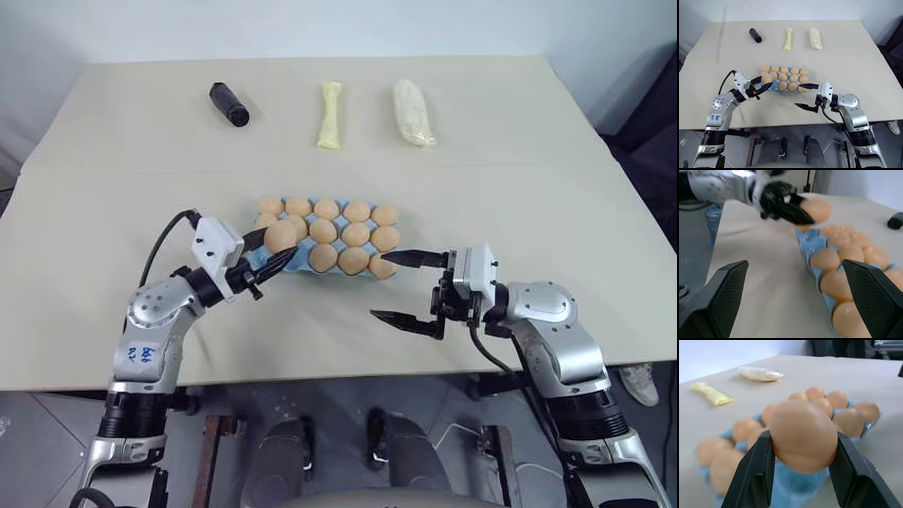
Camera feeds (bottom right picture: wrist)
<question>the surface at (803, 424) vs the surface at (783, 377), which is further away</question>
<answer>The surface at (783, 377)</answer>
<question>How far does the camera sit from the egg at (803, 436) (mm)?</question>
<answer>74 millimeters</answer>
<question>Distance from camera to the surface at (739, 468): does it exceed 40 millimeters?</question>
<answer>Yep</answer>
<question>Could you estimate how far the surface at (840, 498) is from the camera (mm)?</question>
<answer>70 millimeters</answer>
